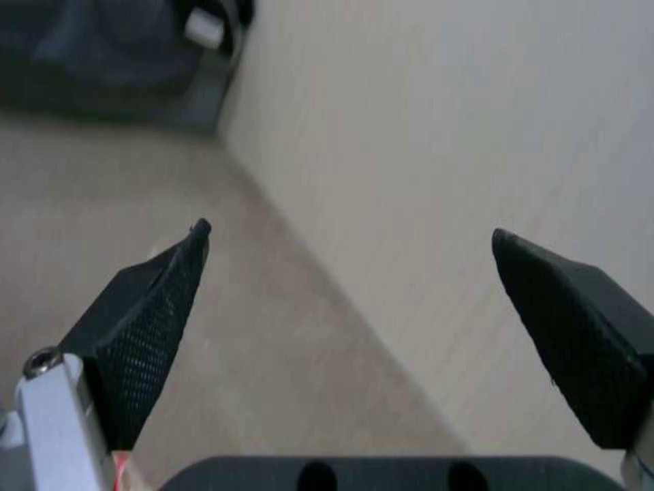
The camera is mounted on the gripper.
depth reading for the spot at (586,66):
21.3 inches
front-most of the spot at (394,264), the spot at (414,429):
The spot at (414,429)
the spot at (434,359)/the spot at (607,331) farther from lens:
The spot at (434,359)
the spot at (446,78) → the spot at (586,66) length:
8.9 inches
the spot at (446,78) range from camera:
26.3 inches
